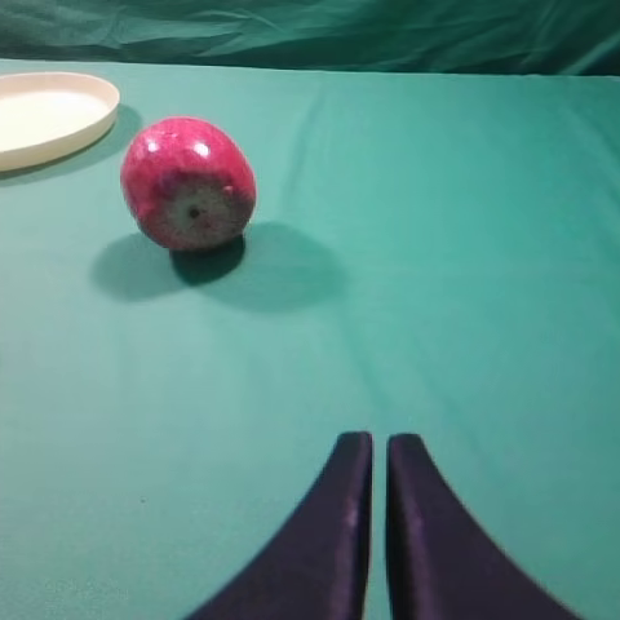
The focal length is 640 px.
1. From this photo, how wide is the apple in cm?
7.2 cm
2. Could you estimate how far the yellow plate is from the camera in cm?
57.6 cm
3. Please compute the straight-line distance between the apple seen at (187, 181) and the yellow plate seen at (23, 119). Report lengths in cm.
31.3 cm
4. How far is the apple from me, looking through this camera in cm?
36.1 cm
